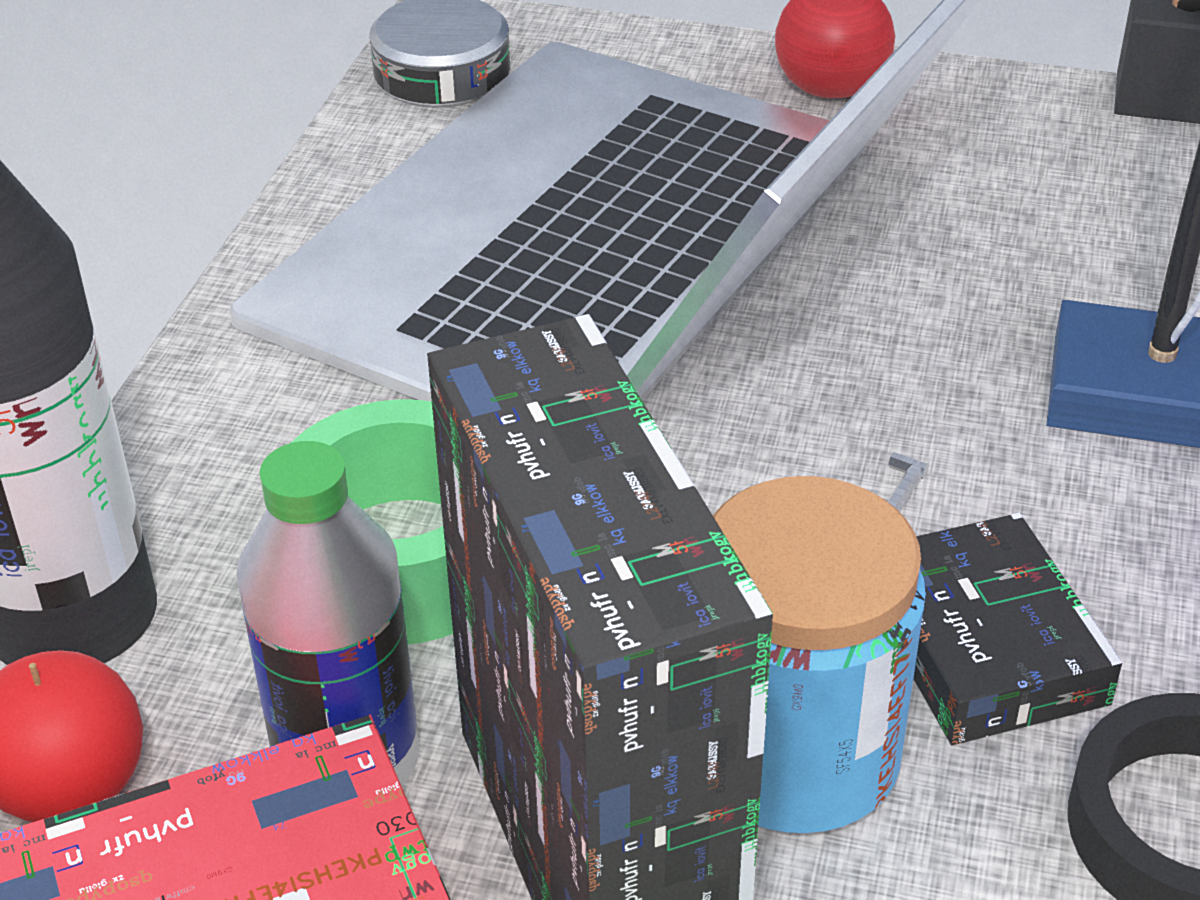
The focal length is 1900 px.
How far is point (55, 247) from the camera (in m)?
0.71
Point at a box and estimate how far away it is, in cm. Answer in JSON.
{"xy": [596, 627], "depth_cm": 55.2}
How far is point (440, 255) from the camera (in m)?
1.02
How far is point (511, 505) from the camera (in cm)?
59.2
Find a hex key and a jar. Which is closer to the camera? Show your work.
Hex key: pixel (908, 480), depth ~ 88.7 cm
Jar: pixel (830, 643), depth ~ 67.1 cm
Compare the depths: 67.1 < 88.7
Closer: jar
